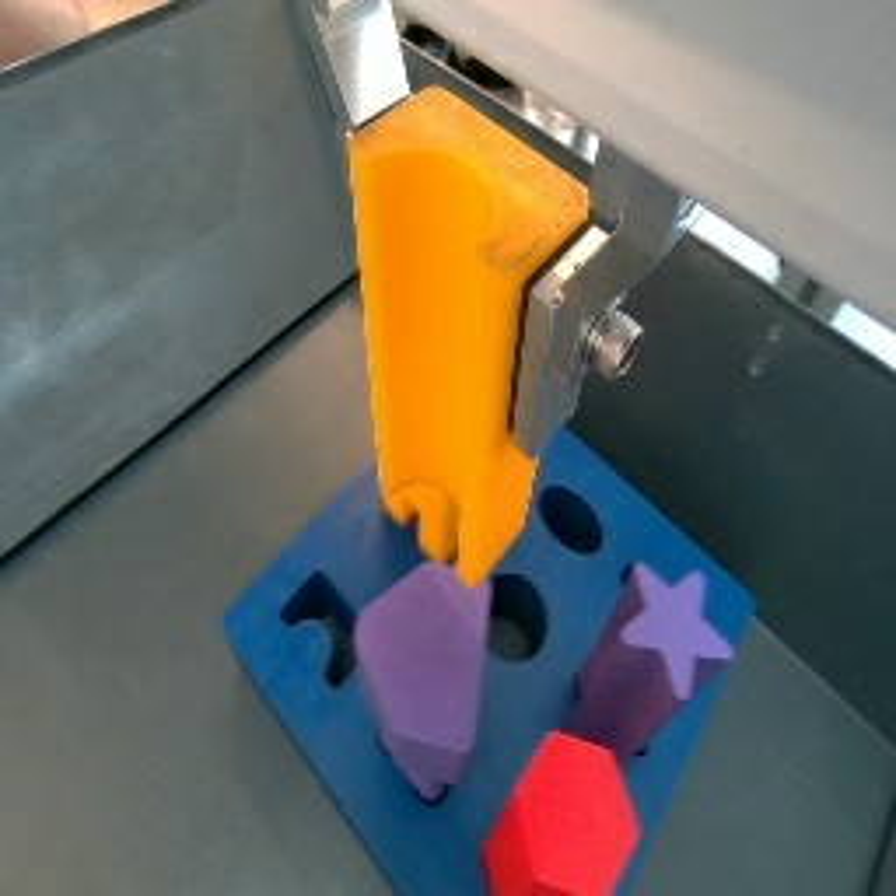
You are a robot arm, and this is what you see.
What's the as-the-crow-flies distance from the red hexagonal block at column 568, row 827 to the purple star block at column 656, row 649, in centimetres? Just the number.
6.3

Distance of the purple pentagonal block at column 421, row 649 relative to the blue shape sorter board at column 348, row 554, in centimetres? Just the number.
13.7

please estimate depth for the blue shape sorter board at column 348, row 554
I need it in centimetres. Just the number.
33.6

